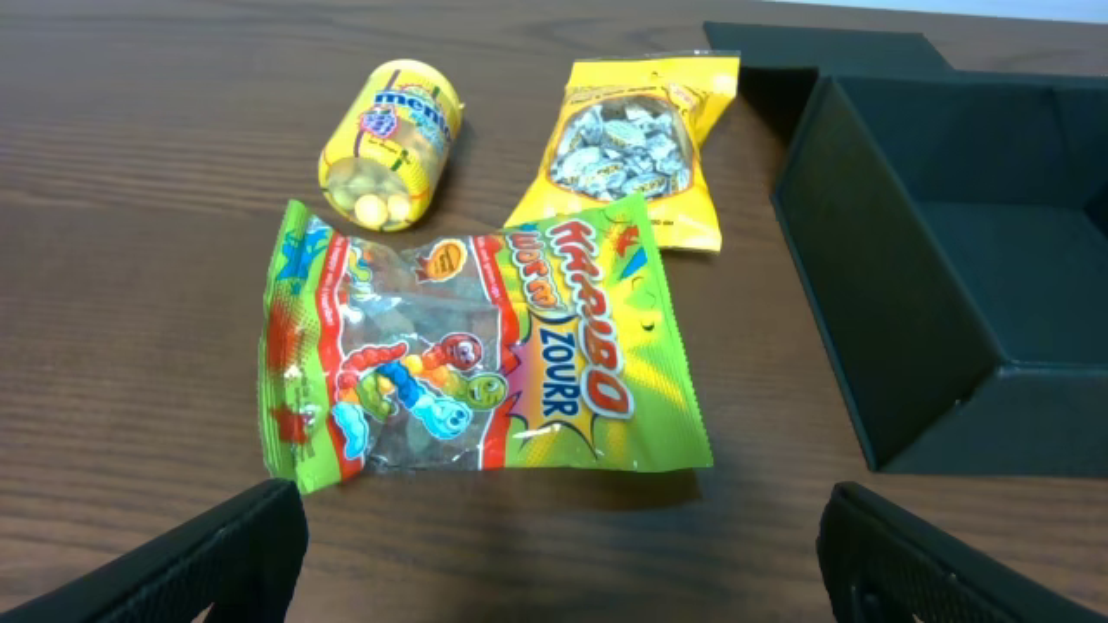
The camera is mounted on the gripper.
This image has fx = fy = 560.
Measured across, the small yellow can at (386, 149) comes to 5.3 centimeters.
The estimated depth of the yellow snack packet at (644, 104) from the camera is 33.2 centimeters.
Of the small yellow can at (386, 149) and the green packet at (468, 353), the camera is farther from the small yellow can.
